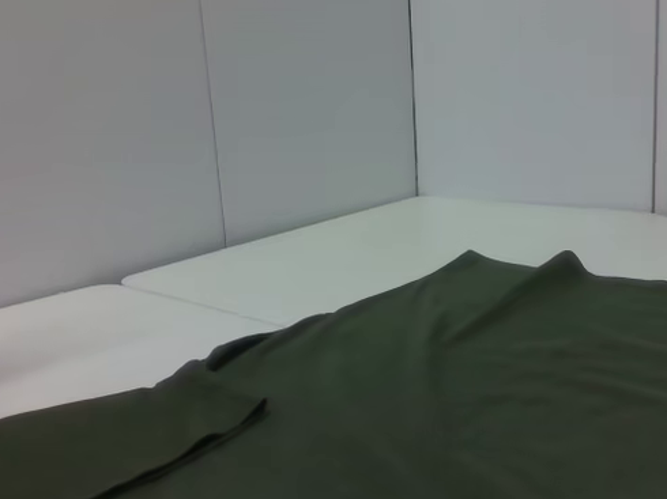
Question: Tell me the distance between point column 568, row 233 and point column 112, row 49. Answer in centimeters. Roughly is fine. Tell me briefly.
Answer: The 3D distance between point column 568, row 233 and point column 112, row 49 comes to 61 cm.

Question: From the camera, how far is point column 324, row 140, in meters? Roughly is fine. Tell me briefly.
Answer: From the viewpoint of this photo, point column 324, row 140 is 1.25 m away.

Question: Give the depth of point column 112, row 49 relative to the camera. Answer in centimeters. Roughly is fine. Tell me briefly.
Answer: Point column 112, row 49 sits 99 cm from the camera.

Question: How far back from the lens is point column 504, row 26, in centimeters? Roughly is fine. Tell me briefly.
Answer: From the viewpoint of this photo, point column 504, row 26 is 121 cm away.

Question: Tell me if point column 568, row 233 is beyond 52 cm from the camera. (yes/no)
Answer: Yes.

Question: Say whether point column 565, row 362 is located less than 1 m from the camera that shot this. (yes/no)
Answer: Yes.

